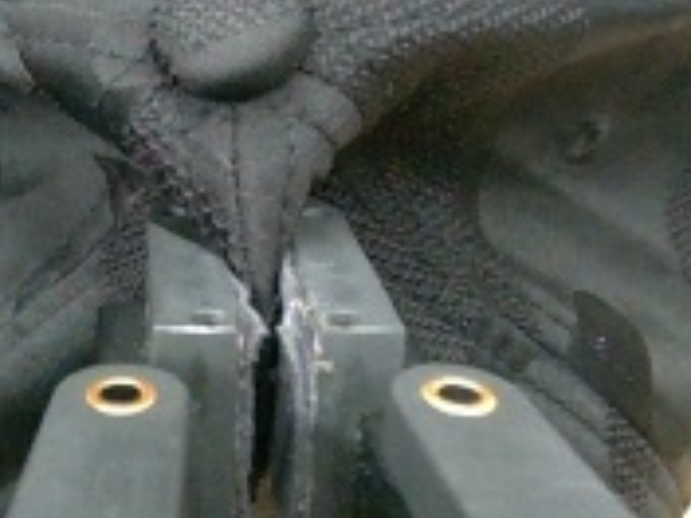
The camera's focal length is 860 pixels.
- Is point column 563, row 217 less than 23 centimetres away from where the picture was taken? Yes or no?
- yes
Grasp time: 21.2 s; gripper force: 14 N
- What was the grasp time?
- 21.2 seconds
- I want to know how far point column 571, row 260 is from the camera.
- 13.5 centimetres
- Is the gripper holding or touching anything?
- It seems to be touching a dark, stitched piece of material that narrows to a point between its jaws.
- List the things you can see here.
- Grey gripper parts, two brass-coloured rings around holes, and a dark item with mesh, stitching and a round padded piece.
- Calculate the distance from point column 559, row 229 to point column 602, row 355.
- 1.9 centimetres
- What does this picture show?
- It is a blurry close-up of dark grey gripper fingers in front of a dark item made of mesh and smooth, stitched material.
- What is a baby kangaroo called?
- A joey
